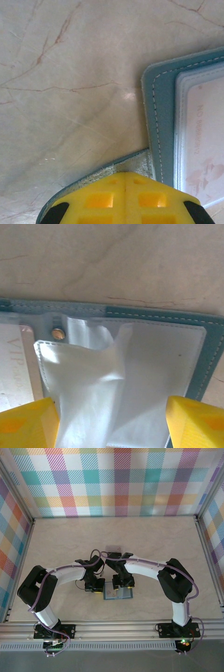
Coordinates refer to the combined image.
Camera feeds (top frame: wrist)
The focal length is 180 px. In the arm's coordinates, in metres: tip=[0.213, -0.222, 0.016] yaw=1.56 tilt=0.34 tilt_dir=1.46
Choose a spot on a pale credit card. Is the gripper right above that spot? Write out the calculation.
Pale credit card: at (220, 140)
Spot straight below the gripper: (123, 178)
Error right in the image: about 0.045 m
Error up in the image: about 0.021 m
Image right, in the arm's axes = (cos(yaw), sin(yaw)) = (cos(1.56), sin(1.56)) = (0.011, 1.000)
Image up, in the arm's axes = (-sin(yaw), cos(yaw)) = (-1.000, 0.011)
Move = error right * image right + error up * image up = 0.045 * (0.011, 1.000) + 0.021 * (-1.000, 0.011) = (-0.021, 0.045) m
New position = tip + move = (0.213, -0.222) + (-0.021, 0.045) = (0.192, -0.177) m
Length of the move = sqrt((-0.021)^2 + 0.045^2) = 0.050 m
Lined up (within 0.02 m)? 0.050 >= 0.02, so no
